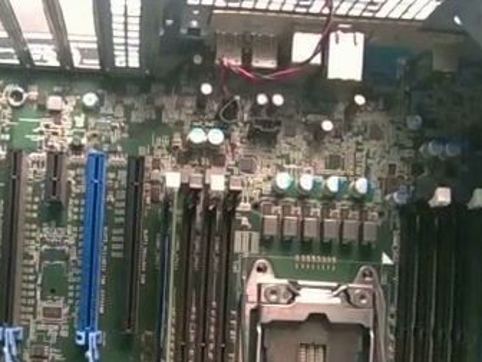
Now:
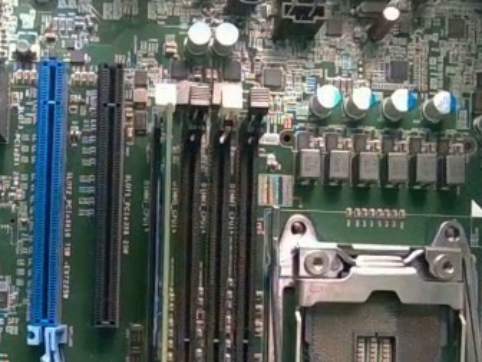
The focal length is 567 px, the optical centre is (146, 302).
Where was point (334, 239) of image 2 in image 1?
[286, 276]
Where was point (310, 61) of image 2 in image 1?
[273, 153]
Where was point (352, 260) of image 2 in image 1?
[297, 292]
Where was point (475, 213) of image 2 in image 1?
[385, 261]
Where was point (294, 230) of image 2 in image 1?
[259, 270]
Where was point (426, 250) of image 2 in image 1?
[348, 286]
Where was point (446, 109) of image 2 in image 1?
[364, 191]
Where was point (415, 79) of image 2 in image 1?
[345, 167]
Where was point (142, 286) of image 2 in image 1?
[154, 306]
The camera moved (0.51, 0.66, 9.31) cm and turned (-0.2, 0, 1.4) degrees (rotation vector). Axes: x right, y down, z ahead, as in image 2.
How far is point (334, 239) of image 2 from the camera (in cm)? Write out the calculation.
Match in image 1: (286, 276)
Lens distortion: small
With the camera's turn undone = (286, 276) rotated by (0.2, 0, -1.4) degrees = (285, 271)
Parallax in x = 285 - 334 = -49 px
Pixels from centre = 285 - 146 = 139 px
Depth = (focal length * move right - pixels from centre * move ahead) / parallax = (567 * 0.51 - 139 * 9.31) / (-49) = (289.17 - 1294.09) / (-49) = -1004.92 / (-49) = 20.5 cm
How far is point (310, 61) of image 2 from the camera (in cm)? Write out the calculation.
Match in image 1: (273, 153)
Lens distortion: small
With the camera's turn undone = (273, 153) rotated by (0.2, 0, -1.4) degrees = (269, 148)
Parallax in y = 148 - 61 = 87 px
Pixels from centre = 148 - 302 = -154 px
Depth = (focal length * move down - pixels from centre * move ahead) / parallax = (567 * 0.66 - (-154) * 9.31) / 87 = (374.22 - (-1433.74)) / 87 = 1807.96 / 87 = 20.8 cm
